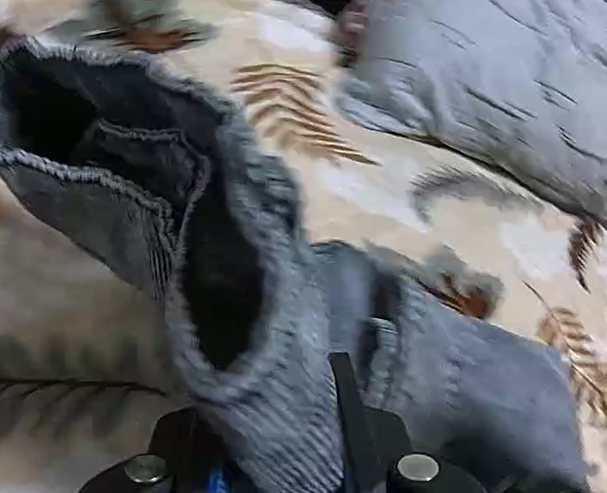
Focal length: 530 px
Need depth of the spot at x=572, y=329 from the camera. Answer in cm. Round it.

48 cm

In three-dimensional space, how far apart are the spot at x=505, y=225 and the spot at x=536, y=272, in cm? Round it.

6 cm

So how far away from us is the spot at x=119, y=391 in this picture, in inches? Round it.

10 in

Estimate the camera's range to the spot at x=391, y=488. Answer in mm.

78 mm

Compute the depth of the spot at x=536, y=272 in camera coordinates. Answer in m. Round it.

0.52 m

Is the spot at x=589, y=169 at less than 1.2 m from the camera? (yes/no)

yes

